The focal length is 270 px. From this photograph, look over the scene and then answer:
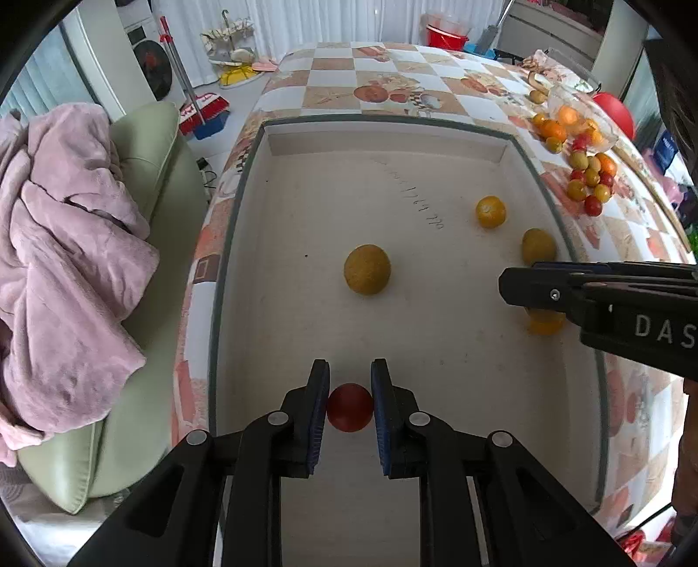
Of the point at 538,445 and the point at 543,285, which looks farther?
the point at 538,445

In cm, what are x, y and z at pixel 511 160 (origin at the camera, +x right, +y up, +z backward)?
(13.7, 11.8, -17.9)

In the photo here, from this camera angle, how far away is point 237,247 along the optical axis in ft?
0.450

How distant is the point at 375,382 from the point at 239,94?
202.3 centimetres

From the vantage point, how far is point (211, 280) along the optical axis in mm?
160

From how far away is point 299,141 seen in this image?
0.185 m

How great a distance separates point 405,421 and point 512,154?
0.224 meters

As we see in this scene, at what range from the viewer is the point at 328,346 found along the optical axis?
0.461 feet

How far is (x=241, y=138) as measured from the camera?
0.718 feet

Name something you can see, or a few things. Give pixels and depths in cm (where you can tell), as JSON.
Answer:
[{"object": "red bucket", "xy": [446, 35]}, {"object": "loose tray fruit", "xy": [367, 269], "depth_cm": 13.4}, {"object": "pink blanket", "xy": [65, 244]}, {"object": "broom", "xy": [205, 109], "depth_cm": 96.8}, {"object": "red cherry tomato", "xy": [349, 412], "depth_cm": 10.3}, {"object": "pale green cushioned chair", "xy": [144, 144], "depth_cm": 40.3}]

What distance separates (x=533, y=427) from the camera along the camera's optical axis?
4.78 inches

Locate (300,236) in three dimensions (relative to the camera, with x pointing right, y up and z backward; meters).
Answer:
(-0.032, 0.039, -0.165)

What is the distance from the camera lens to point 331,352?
13.9 centimetres

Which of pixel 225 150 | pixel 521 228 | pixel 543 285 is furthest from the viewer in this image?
pixel 225 150

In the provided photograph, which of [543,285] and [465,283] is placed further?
[465,283]

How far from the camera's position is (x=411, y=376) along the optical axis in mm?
135

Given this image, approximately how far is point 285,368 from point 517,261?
0.537 ft

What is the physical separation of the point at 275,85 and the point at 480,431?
1.362 feet
